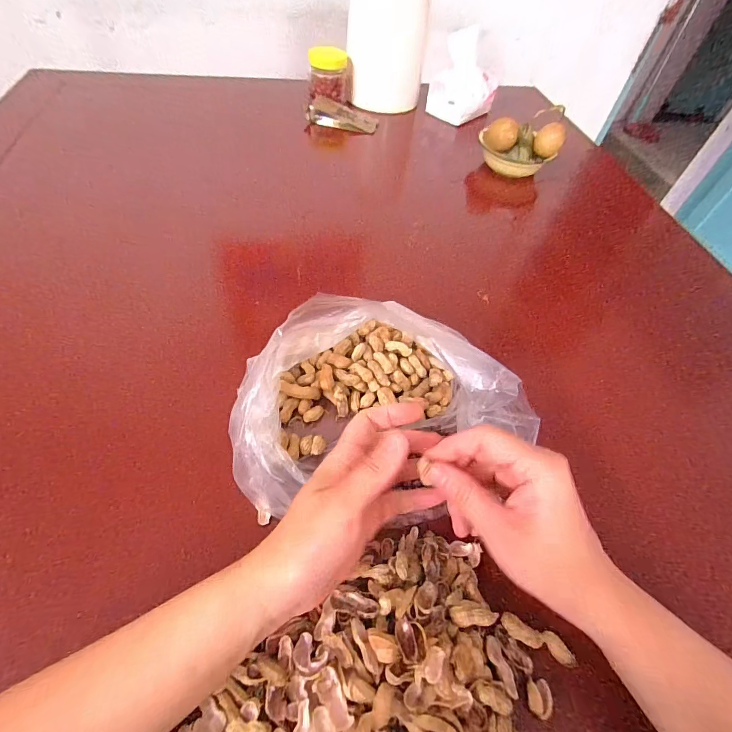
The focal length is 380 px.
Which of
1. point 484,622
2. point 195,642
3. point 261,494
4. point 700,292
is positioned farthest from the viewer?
point 700,292

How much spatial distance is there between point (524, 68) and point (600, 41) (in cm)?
25.5

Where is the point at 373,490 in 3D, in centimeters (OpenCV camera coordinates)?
(0.4, 7.2, 21.5)

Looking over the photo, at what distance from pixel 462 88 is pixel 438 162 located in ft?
0.517

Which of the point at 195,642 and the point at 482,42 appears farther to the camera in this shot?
the point at 482,42

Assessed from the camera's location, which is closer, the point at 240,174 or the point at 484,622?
the point at 484,622

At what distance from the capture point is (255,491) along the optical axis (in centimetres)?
28.4

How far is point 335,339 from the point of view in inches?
13.27

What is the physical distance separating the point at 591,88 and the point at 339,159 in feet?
3.604

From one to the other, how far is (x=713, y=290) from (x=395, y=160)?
0.672m

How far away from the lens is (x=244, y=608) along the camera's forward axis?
0.194 m

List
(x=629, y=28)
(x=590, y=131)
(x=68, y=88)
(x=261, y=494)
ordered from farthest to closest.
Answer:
(x=590, y=131), (x=629, y=28), (x=68, y=88), (x=261, y=494)

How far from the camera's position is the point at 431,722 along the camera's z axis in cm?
20.2

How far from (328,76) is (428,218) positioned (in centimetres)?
38.3

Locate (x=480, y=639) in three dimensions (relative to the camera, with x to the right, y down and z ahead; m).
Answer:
(0.077, 0.183, 0.252)

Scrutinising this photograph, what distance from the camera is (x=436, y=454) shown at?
24.9 cm

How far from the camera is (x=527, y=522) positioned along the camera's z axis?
21.4cm

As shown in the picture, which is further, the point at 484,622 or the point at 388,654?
the point at 484,622

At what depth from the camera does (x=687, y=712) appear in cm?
20.1

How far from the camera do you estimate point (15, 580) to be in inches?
19.81

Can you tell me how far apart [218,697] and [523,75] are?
1.731 m

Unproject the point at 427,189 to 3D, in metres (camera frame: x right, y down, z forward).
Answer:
(0.151, -0.437, 0.928)

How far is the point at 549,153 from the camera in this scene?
628mm
